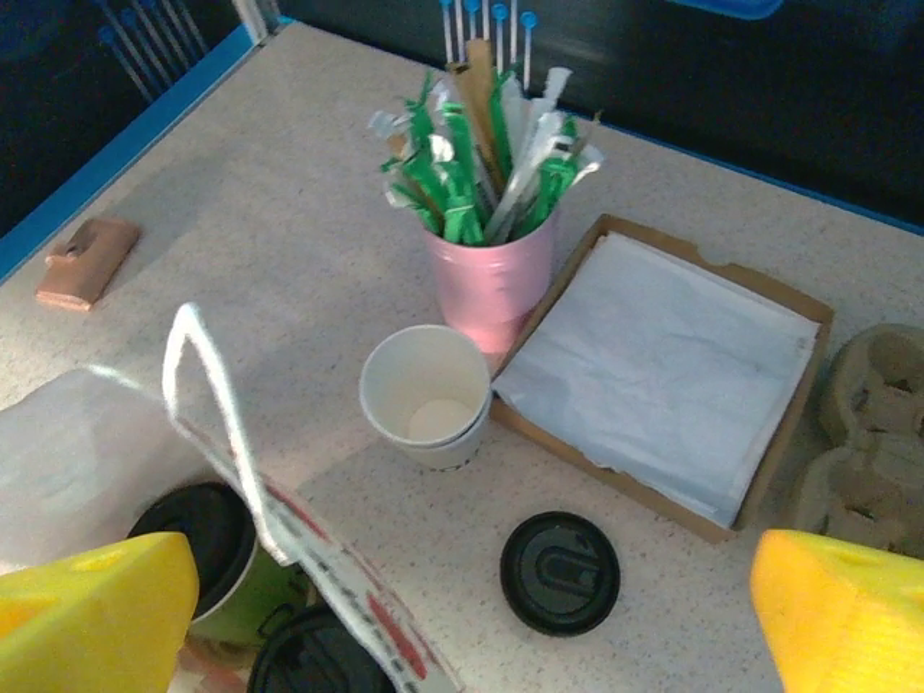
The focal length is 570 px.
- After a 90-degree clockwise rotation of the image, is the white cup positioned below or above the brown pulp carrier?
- above
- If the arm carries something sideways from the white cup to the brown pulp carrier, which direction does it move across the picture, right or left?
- right
